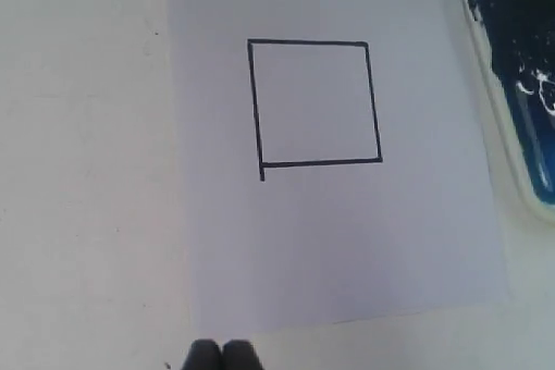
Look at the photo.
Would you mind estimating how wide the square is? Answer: around 0.080 meters
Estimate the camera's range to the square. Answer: around 0.332 meters
